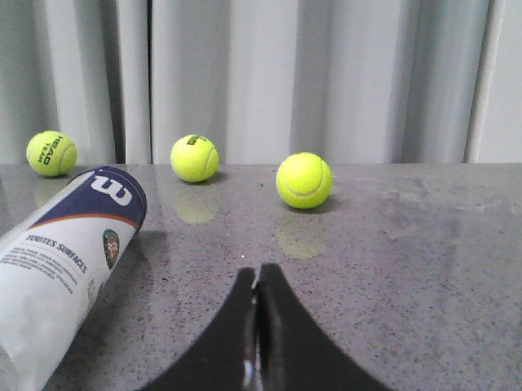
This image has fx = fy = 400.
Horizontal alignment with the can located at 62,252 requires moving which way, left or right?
I'd say left.
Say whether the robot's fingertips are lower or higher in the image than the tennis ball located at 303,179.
In the image, the robot's fingertips appear lower than the tennis ball located at 303,179.
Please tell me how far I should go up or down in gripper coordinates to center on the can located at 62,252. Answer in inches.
Move 2.0 in down.
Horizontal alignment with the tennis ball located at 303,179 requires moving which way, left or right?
I'd say right.
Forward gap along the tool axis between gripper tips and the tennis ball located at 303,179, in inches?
Around 12.8 in forward.
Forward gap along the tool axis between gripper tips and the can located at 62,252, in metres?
0.113 m forward.
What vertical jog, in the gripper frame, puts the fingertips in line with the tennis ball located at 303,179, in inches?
Move 3.2 in down.
